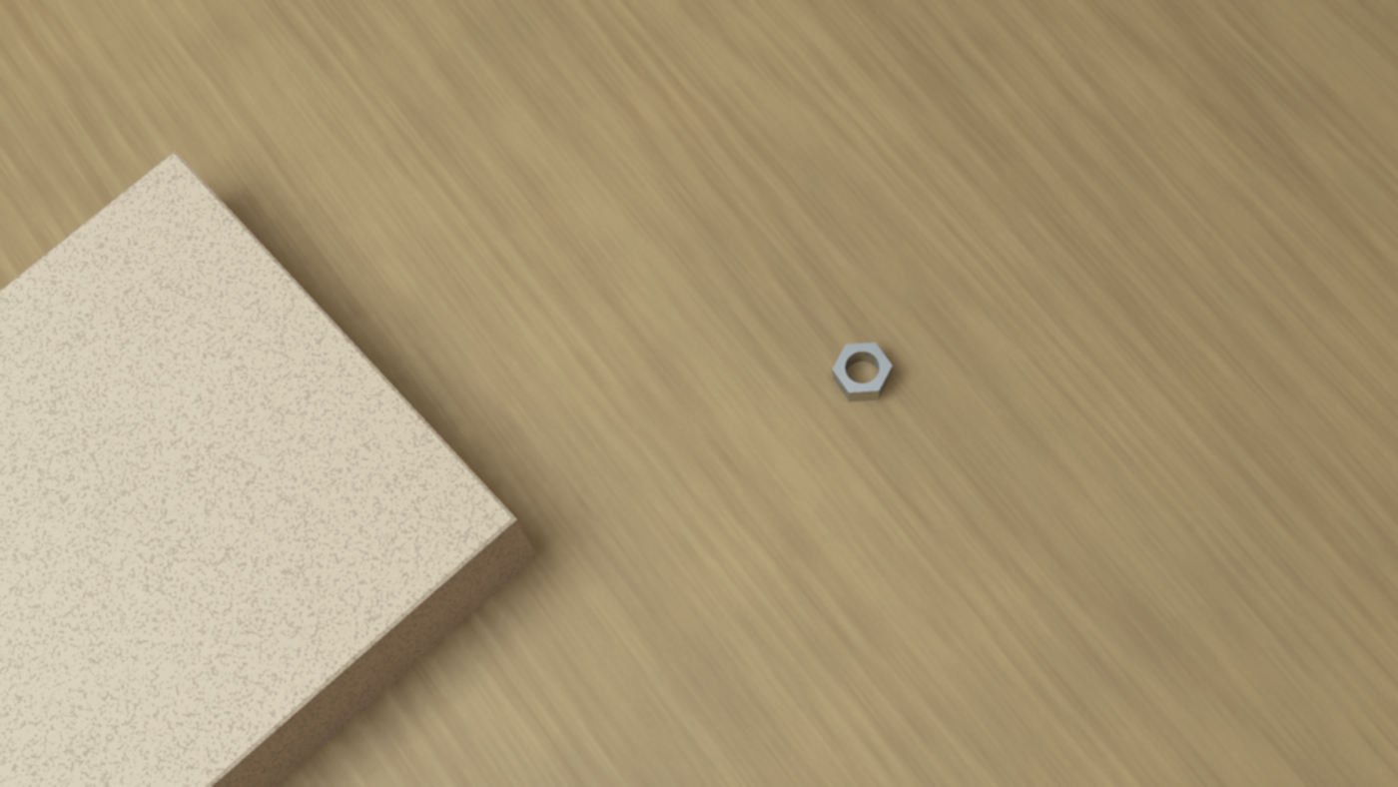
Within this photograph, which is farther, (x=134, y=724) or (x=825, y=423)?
(x=825, y=423)

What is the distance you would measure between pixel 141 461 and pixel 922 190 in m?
0.207

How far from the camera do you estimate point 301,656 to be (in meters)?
0.476

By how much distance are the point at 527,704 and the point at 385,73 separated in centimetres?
17.9

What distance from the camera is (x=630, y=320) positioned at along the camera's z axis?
53.3cm

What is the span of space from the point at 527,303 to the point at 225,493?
94 millimetres

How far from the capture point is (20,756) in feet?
1.551

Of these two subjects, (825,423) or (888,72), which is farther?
(888,72)

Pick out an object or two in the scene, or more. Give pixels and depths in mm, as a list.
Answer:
- nut (867,356): 520 mm

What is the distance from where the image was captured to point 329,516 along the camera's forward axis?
487 mm

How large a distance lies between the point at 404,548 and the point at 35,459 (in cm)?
9.4

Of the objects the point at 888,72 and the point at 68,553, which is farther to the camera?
the point at 888,72

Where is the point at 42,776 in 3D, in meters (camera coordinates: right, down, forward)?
(-0.148, 0.086, 0.471)

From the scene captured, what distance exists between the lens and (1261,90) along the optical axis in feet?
1.778

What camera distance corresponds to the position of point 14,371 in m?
0.507

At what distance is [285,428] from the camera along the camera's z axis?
19.52 inches

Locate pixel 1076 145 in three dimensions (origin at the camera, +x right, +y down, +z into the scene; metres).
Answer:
(0.098, -0.064, 0.541)

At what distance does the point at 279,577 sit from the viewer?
1.584ft
